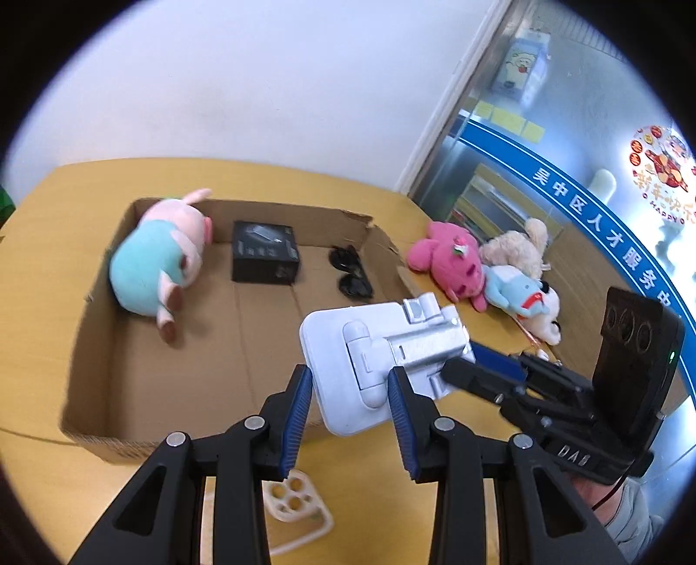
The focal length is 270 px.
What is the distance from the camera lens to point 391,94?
709 millimetres

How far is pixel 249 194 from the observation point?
571 millimetres

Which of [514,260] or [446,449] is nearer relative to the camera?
[446,449]

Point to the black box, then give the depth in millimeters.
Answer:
[265,259], 353 millimeters

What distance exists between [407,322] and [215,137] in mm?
814

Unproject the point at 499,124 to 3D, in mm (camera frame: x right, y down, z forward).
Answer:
(554, -654, 713)

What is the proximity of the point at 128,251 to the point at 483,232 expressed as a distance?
0.995 metres

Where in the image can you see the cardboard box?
(100, 365)

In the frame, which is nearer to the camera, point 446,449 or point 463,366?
point 446,449

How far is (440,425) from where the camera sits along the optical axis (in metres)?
0.076

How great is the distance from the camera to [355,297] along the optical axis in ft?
1.443

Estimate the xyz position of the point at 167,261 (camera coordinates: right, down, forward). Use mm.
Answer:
(-189, -41, 230)

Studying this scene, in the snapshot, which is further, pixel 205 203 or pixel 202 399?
pixel 205 203

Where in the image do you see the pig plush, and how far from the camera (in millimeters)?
(156,265), 219 millimeters

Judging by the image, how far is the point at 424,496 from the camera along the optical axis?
246 millimetres

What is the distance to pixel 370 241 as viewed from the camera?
52.3 cm

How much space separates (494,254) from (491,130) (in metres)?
0.524

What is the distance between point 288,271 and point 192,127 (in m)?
0.622

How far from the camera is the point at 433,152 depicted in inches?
36.70

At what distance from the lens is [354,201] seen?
77.7 centimetres
